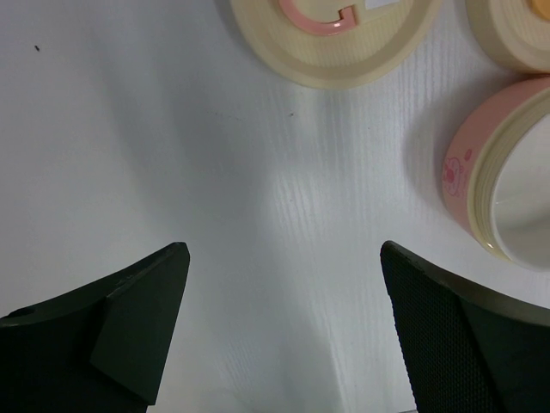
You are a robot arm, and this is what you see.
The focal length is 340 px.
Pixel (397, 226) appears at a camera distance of 24.7 centimeters.
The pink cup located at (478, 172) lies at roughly 19.0 centimeters from the camera.
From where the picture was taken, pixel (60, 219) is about 23.1 centimeters away.
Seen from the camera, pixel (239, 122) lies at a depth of 21.2 centimeters.
